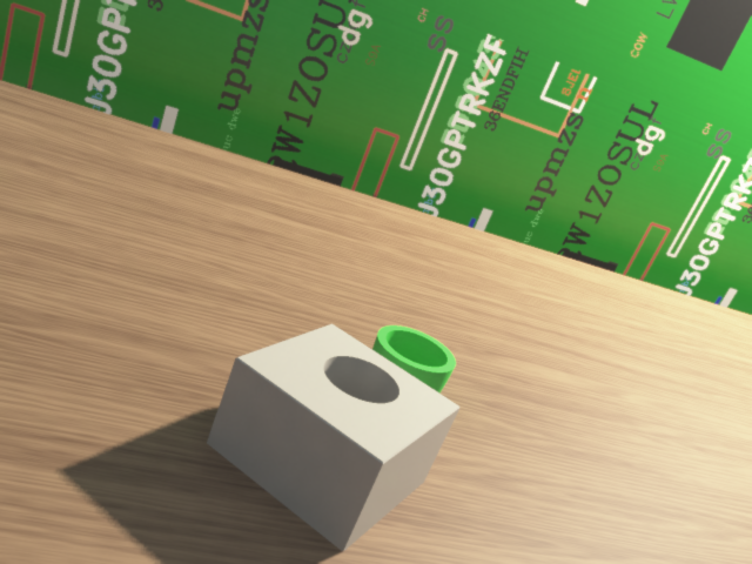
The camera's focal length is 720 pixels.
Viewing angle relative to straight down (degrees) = 69
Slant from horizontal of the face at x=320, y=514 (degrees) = 90
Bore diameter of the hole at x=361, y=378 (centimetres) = 3.1
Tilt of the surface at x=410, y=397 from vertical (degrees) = 90
